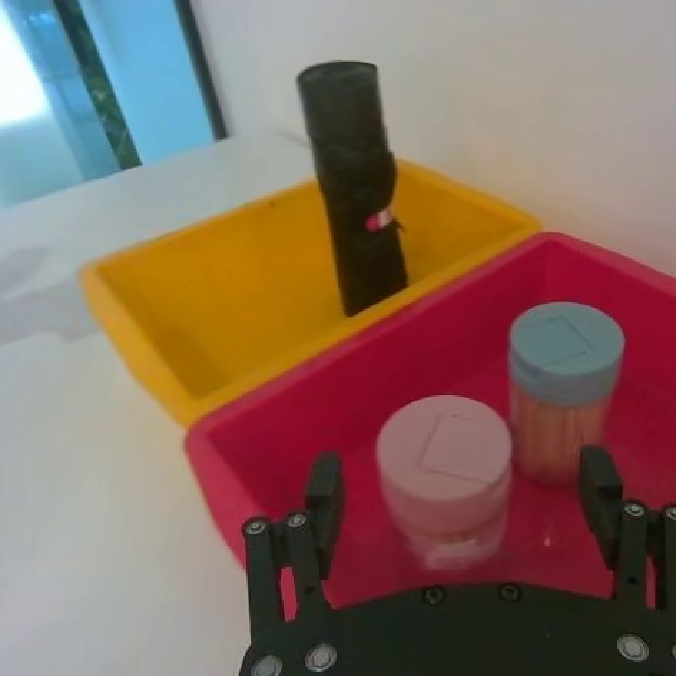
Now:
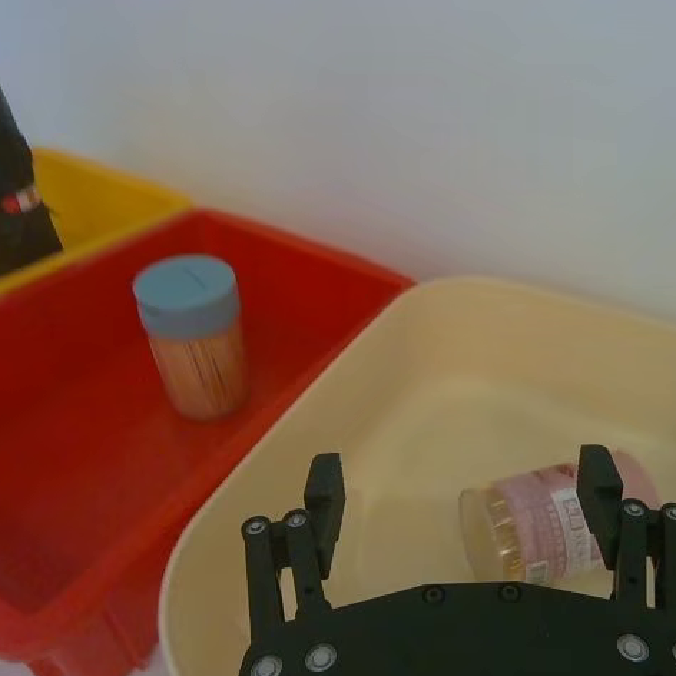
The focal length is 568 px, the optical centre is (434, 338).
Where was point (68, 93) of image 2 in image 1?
[409, 100]
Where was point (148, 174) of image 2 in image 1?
[475, 182]
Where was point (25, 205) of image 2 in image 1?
[383, 223]
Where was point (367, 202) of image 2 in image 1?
out of view
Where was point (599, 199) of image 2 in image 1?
out of view
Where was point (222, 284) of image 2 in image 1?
[612, 347]
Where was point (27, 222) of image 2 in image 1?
[382, 239]
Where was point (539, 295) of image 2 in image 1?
out of view
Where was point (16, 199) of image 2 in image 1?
[378, 218]
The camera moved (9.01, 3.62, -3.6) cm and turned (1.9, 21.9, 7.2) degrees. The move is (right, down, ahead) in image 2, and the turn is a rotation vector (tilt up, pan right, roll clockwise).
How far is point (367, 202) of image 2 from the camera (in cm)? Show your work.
Match in image 1: out of view, so can't triangulate
Estimated depth ≈ 40.9 cm
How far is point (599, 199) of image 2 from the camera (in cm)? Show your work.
Match in image 1: out of view, so can't triangulate
Estimated depth ≈ 33.5 cm
